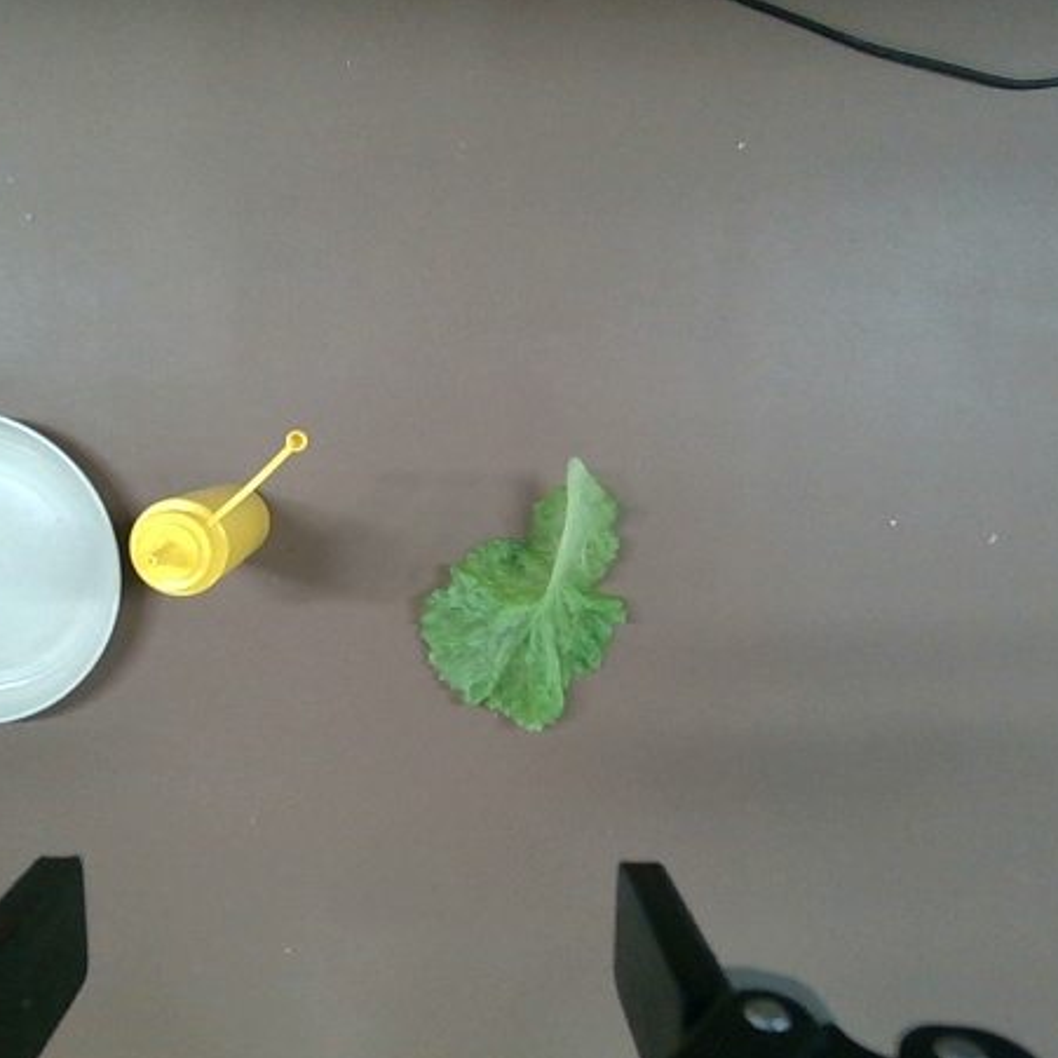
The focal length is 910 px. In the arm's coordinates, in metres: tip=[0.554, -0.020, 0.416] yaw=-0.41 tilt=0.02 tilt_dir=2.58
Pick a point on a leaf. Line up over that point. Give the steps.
Leaf: pixel (519, 625)
Going straight down, the gripper lands at: (409, 573)
Offset right in the image ≈ 0.068 m
Offset up in the image ≈ -0.031 m
Image right, in the arm's axes = (cos(yaw), sin(yaw)) = (cos(-0.41), sin(-0.41)) = (0.917, -0.399)
Image up, in the arm's axes = (-sin(yaw), cos(yaw)) = (0.399, 0.917)
Move = offset right × image right + offset up × image up = 0.068 × (0.917, -0.399) + (-0.031) × (0.399, 0.917) = (0.050, -0.056) m
Goal = tip + move = (0.554, -0.020) + (0.050, -0.056) = (0.604, -0.076) m
Length of the move = √(0.050² + (-0.056)²) = 0.075 m
Already lined up (within 0.02 m)? 0.075 ≥ 0.02, so no
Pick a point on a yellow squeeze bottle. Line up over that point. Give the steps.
Yellow squeeze bottle: pixel (191, 538)
Going straight down, the gripper lands at: (409, 573)
Offset right in the image ≈ -0.098 m
Offset up in the image ≈ 0.037 m
Image right, in the arm's axes = (cos(yaw), sin(yaw)) = (cos(-0.41), sin(-0.41)) = (0.917, -0.399)
Image up, in the arm's axes = (-sin(yaw), cos(yaw)) = (0.399, 0.917)
Move = offset right × image right + offset up × image up = -0.098 × (0.917, -0.399) + 0.037 × (0.399, 0.917) = (-0.075, 0.073) m
Goal = tip + move = (0.554, -0.020) + (-0.075, 0.073) = (0.479, 0.053) m
Length of the move = √((-0.075)² + 0.073²) = 0.105 m
Already lined up (within 0.02 m)? 0.105 ≥ 0.02, so no
